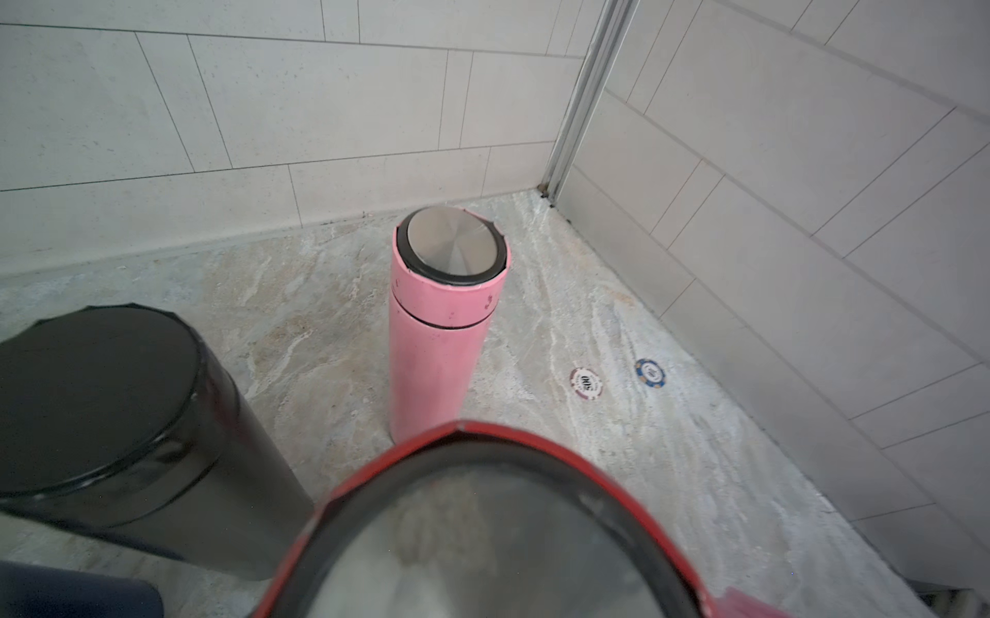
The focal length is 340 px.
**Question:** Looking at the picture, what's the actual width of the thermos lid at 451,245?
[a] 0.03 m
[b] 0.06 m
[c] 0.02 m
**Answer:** [b] 0.06 m

